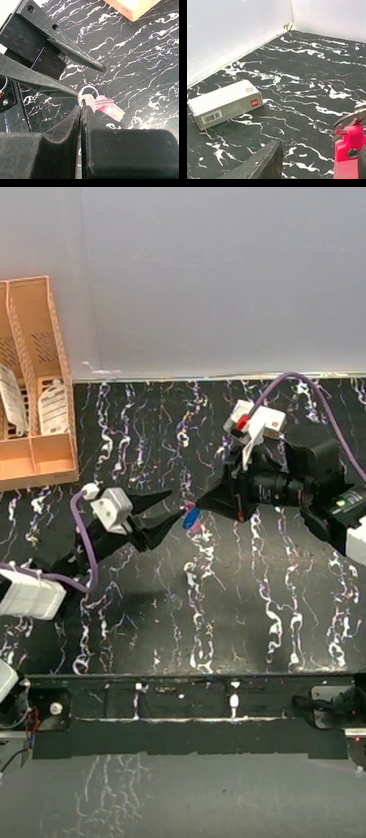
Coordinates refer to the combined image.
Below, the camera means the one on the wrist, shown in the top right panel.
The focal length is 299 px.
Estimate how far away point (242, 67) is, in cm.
67.1
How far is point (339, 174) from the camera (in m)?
0.168
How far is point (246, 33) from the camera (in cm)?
74.8
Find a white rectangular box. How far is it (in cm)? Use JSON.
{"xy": [225, 104], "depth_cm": 49.0}
